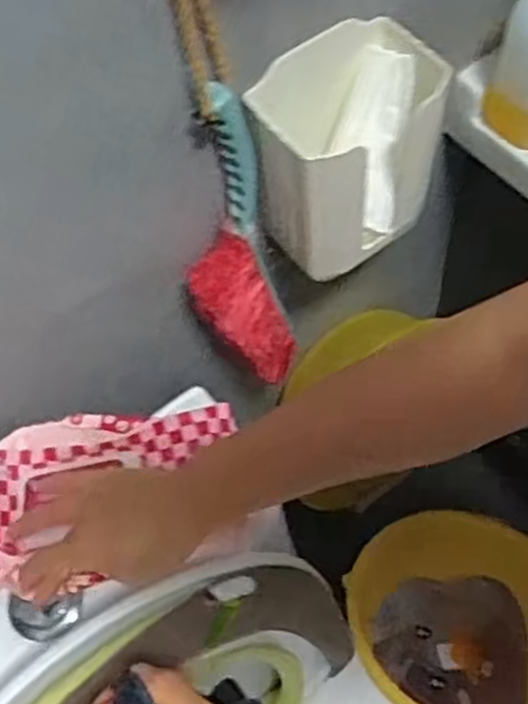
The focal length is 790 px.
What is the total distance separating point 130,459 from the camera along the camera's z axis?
24.73 inches

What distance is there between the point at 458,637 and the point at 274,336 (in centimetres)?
53.3

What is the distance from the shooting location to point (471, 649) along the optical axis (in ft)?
3.355

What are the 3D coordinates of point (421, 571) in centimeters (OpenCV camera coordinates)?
(22.1, 30.7, 110.3)

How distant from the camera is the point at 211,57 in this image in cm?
51.4

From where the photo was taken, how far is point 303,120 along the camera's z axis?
2.125ft

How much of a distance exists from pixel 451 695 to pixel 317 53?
0.786 meters

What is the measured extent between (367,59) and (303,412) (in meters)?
0.317

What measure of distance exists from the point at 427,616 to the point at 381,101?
704 mm

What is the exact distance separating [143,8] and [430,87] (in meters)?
0.262

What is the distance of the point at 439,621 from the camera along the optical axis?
104.7 cm

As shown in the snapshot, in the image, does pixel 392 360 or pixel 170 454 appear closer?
pixel 392 360

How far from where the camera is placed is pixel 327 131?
0.658m

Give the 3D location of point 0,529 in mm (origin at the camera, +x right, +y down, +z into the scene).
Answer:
(-192, 129, 593)

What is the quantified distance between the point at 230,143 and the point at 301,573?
339 mm

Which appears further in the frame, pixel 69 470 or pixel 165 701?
pixel 69 470

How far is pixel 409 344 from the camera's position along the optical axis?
427 mm

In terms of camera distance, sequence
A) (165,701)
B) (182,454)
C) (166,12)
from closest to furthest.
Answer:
(165,701) → (166,12) → (182,454)

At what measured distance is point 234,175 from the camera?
0.610 m

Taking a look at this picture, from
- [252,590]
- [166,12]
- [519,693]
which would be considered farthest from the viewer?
[519,693]

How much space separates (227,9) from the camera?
2.573 ft

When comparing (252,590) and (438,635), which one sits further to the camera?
(438,635)

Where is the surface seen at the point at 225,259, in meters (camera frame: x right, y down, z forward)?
(-0.030, -0.075, 0.642)
